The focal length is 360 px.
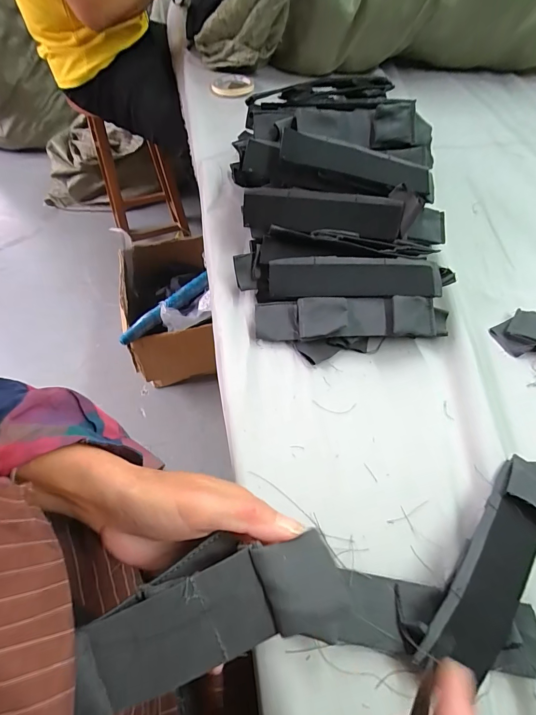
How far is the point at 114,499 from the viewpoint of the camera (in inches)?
8.27

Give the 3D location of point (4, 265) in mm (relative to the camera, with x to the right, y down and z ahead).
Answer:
(-1107, -385, 1506)

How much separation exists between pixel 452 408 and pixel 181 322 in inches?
29.83

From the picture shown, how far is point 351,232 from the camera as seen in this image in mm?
414

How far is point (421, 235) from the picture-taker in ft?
1.489

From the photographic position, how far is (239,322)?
16.52 inches

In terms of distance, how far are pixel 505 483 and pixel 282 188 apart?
1.267 feet

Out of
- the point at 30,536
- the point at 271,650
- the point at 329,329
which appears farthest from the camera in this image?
the point at 329,329

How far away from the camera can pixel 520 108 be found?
2.574ft

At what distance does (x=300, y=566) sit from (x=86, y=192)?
1.950 metres

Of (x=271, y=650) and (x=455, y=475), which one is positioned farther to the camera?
(x=455, y=475)

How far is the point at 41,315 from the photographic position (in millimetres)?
1429

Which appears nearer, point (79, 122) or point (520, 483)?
point (520, 483)

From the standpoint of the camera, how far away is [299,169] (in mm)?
415

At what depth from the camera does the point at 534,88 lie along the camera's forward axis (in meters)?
0.858

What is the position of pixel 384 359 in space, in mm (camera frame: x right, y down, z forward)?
(132, 2, 407)

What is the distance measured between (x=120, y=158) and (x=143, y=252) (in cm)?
66.7

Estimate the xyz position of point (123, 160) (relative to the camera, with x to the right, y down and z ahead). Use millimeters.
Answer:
(-640, -871, 1587)

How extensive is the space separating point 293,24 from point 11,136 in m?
1.887

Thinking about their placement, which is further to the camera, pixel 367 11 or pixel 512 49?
pixel 512 49

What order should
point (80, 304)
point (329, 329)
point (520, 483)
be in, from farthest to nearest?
point (80, 304) → point (329, 329) → point (520, 483)

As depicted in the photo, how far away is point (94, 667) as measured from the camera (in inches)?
7.09

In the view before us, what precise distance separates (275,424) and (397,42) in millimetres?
929
